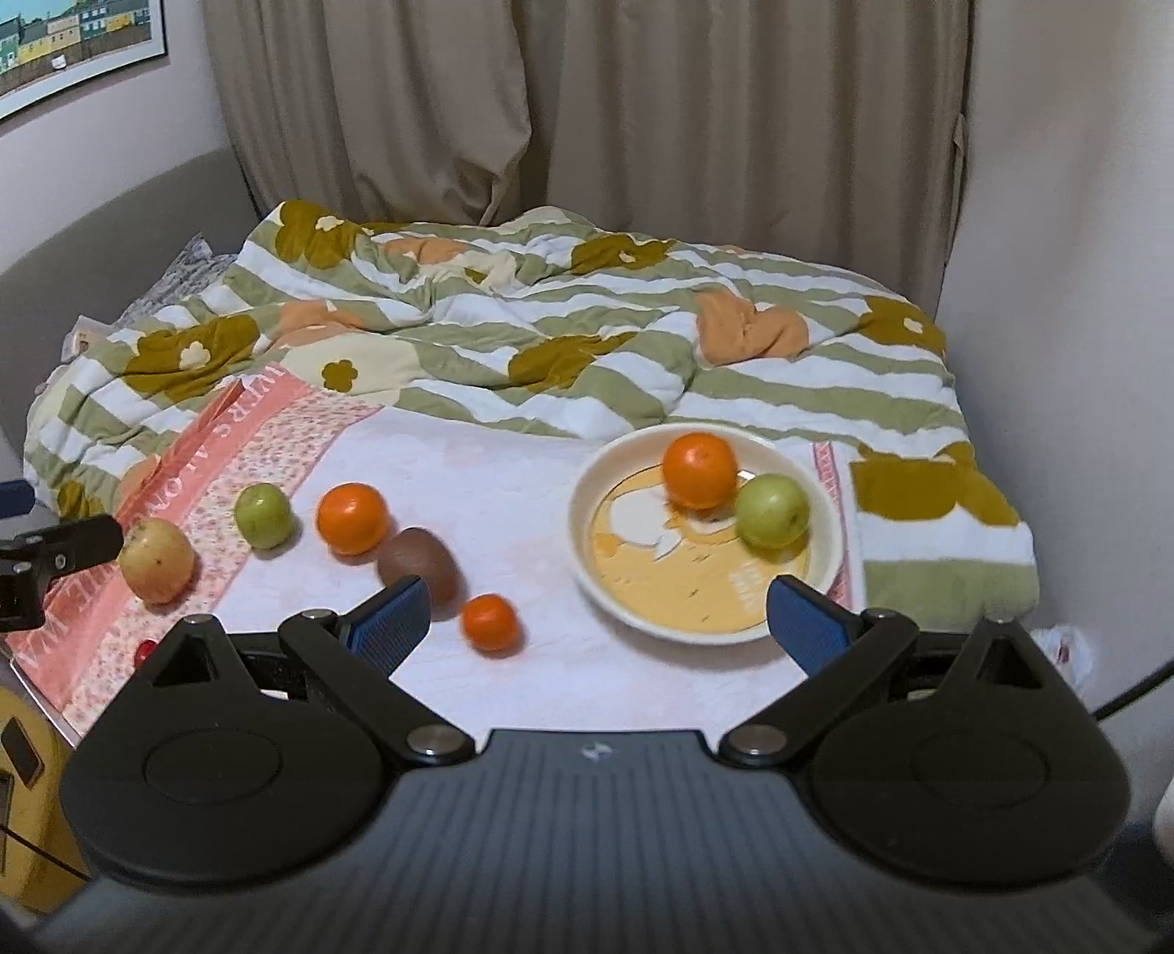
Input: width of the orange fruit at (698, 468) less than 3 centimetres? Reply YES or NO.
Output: NO
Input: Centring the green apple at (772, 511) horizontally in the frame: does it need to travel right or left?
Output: left
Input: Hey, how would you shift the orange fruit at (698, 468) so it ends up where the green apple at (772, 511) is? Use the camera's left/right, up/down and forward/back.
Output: 4.5 centimetres right, 2.9 centimetres down and 3.4 centimetres back
